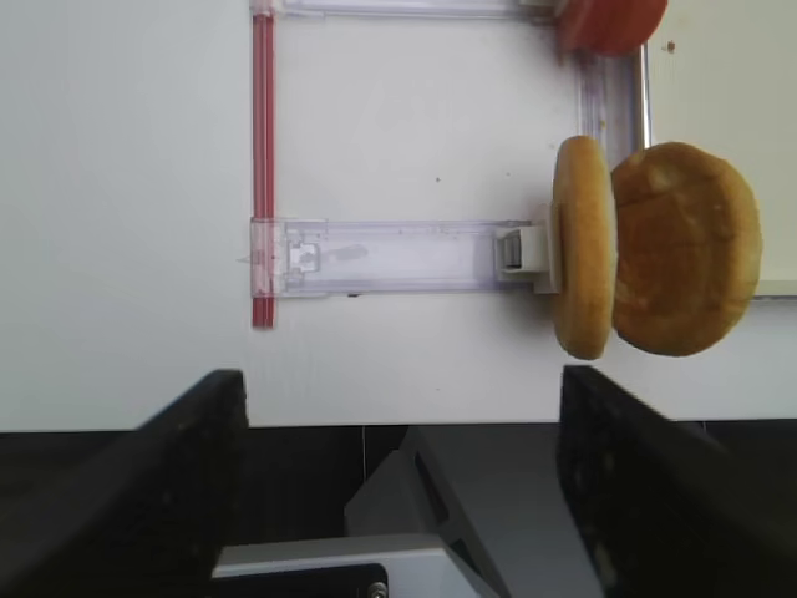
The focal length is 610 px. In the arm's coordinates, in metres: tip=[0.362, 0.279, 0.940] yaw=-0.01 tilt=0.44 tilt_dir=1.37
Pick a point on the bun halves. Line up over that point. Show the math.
Bun halves: pixel (653, 249)
Spot straight below the gripper: (368, 345)
Error right in the image ≈ 0.117 m
Error up in the image ≈ 0.042 m
Image right, in the arm's axes = (cos(yaw), sin(yaw)) = (cos(-0.01), sin(-0.01)) = (1.000, -0.010)
Image up, in the arm's axes = (-sin(yaw), cos(yaw)) = (0.010, 1.000)
Move = error right × image right + error up × image up = 0.117 × (1.000, -0.010) + 0.042 × (0.010, 1.000) = (0.117, 0.041) m
Goal = tip + move = (0.362, 0.279) + (0.117, 0.041) = (0.479, 0.320) m
Distance to move = √(0.117² + 0.041²) = 0.124 m
Lined up to begin with (within 0.02 m)? 0.124 ≥ 0.02, so no
